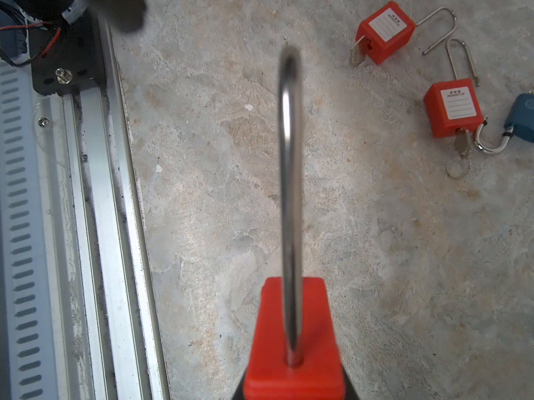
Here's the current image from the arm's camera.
Sweeping sideways from the photo's centre, which direction gets you to the edge without ever passing the red padlock at (455, 115), right or left?
[A] right [B] left

B

If the gripper must move toward the red padlock at (455, 115), should it shift right or left in the camera image?
[A] left [B] right

B

